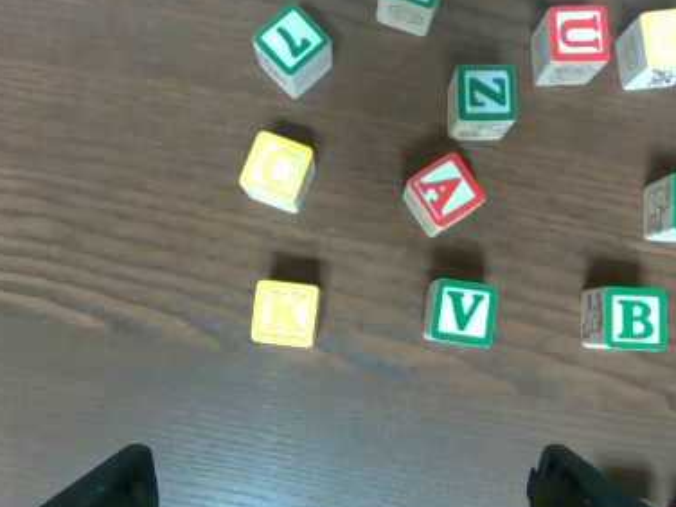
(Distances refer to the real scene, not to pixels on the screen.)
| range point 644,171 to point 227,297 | 23.9 centimeters |
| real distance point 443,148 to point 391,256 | 6.7 centimeters |
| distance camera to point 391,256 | 31.7 centimeters |
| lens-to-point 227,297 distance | 31.6 centimeters |
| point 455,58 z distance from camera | 33.2 centimeters |
